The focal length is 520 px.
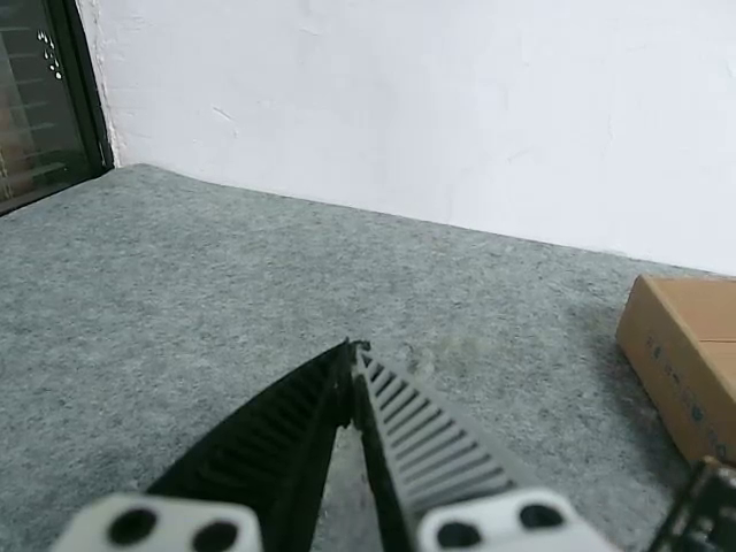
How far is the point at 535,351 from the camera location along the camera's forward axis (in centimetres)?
32.2

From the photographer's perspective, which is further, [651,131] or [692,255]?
[692,255]

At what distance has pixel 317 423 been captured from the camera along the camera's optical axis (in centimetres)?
10.2

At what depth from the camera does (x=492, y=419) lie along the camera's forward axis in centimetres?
27.3

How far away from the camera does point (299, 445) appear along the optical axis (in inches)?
3.76

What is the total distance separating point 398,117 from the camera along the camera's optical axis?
0.421 metres

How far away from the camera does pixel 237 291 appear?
1.157 feet

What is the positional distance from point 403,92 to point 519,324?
202 mm

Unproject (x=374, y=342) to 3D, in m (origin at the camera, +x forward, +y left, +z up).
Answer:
(0.317, -0.004, -0.040)

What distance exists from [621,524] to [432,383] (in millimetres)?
109

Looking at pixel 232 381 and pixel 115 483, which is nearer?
pixel 115 483

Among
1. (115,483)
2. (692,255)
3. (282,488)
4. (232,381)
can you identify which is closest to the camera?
(282,488)

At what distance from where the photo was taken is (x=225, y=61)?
1.434ft

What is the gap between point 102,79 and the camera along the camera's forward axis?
47.8 centimetres

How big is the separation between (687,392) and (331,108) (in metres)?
0.323

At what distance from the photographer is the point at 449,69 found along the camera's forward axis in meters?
0.392

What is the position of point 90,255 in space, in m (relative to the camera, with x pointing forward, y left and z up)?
(0.378, 0.201, 0.015)

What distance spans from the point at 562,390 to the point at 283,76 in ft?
1.054

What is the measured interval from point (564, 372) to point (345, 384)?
22.1cm

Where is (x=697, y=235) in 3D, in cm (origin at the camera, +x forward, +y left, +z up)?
(40.6, -25.6, 3.2)

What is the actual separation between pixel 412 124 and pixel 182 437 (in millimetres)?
291

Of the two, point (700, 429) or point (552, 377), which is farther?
point (552, 377)

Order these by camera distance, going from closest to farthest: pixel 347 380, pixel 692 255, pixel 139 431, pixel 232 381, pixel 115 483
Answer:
1. pixel 347 380
2. pixel 115 483
3. pixel 139 431
4. pixel 232 381
5. pixel 692 255
